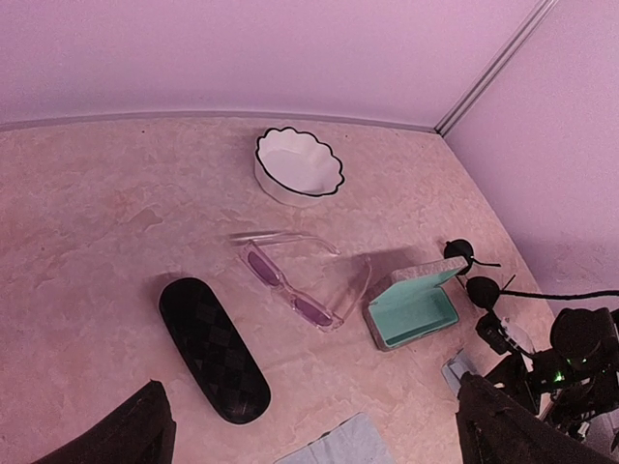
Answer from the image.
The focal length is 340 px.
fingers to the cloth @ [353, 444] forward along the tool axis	13 cm
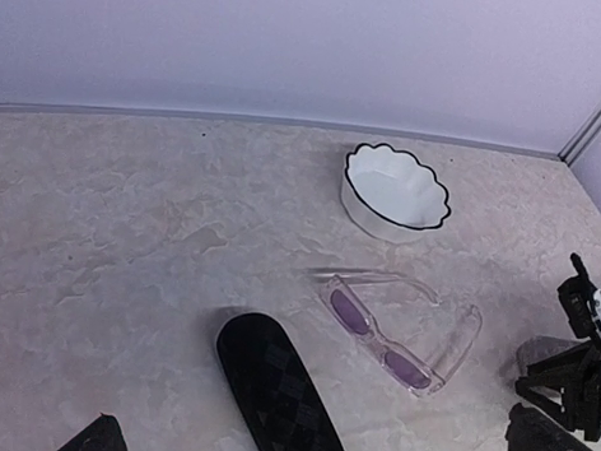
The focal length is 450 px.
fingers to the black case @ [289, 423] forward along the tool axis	15 cm
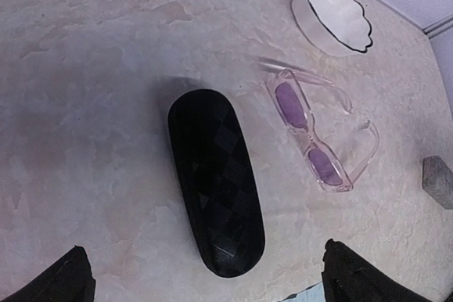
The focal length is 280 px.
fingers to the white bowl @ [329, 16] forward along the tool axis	35 cm
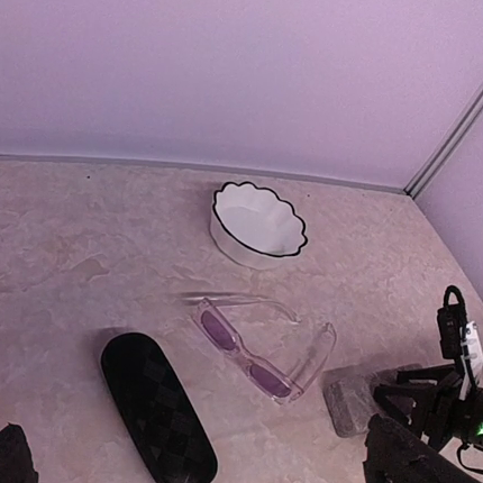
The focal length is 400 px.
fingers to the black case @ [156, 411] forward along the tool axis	17 cm
